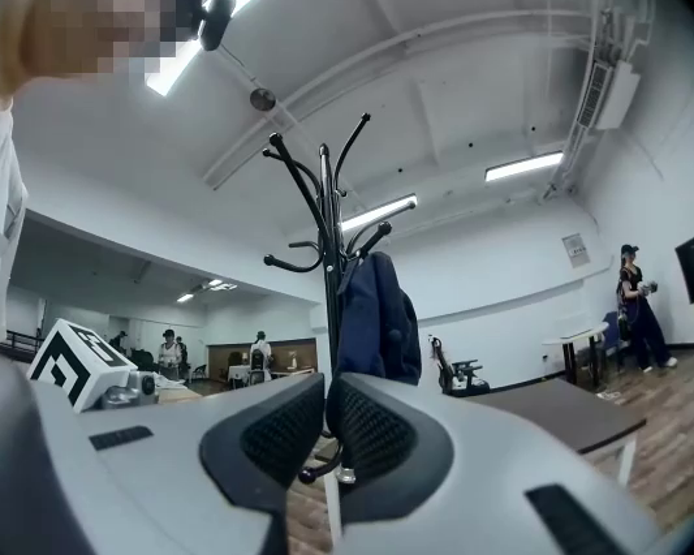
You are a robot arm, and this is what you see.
What distance separates the stand at pixel <327, 223> from the bag at pixel <374, 315>? -> 0.8 ft
Estimate how far from the lens the bag at pixel <374, 315> is. -> 0.8 ft
Verify: the point at <268, 239> has smaller depth from the camera than the stand at pixel <327, 223>. -> no
How far off is the point at <225, 140> from whoever took this picture? -> 6.0 ft
